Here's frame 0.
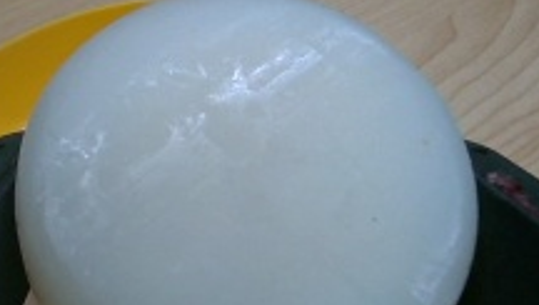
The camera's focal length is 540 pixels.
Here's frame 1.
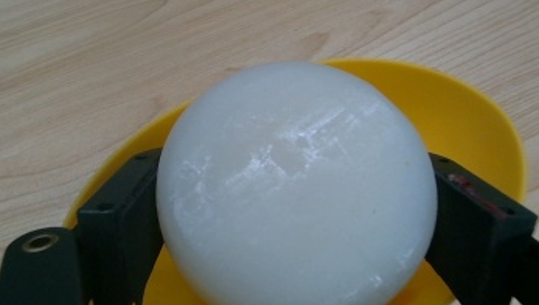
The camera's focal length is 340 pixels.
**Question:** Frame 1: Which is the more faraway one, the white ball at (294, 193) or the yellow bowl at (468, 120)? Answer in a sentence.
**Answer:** I'd go with the yellow bowl.

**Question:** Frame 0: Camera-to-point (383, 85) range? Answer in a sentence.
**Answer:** It's roughly 0.078m from the lens.

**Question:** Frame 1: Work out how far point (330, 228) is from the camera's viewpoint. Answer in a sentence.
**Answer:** It's roughly 0.067m from the lens.

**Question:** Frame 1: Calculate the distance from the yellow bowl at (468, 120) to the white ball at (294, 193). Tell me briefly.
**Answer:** Approximately 0.067m.

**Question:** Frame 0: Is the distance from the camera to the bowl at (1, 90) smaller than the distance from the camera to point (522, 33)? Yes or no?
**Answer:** yes

